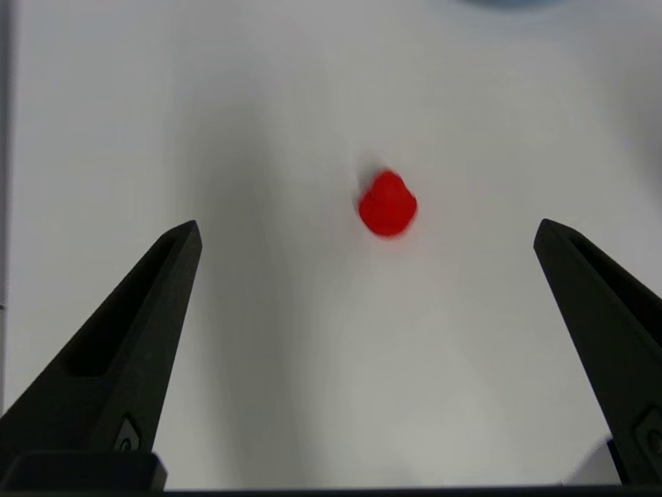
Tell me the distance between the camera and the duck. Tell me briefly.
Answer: The duck lies at roughly 13.3 inches from the camera.
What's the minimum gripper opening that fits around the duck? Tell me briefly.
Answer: The real width of the duck is roughly 1.7 inches.
